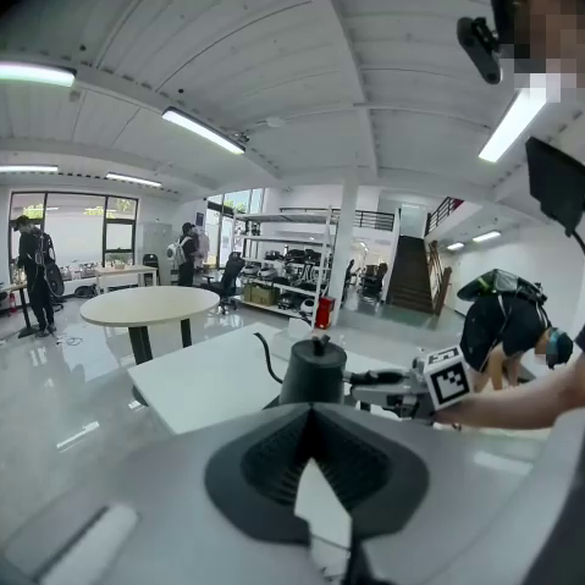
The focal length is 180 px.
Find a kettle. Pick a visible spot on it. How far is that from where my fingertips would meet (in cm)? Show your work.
Where the fingertips would meet: pixel (318, 397), depth ≈ 11.0 cm
Kettle: pixel (314, 373), depth ≈ 28.6 cm
Ahead = object depth - fingertip depth = 28.6 - 11.0 = 17.6 cm
Right of the fingertips ≈ 0.5 cm
Down from the fingertips ≈ 4.4 cm
Straight-line distance = sqrt(ahead^2 + right^2 + down^2) = sqrt(17.6^2 + 0.5^2 + 4.4^2) = 18.1 cm
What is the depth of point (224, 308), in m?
3.230
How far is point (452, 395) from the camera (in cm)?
21.2
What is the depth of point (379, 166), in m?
2.437
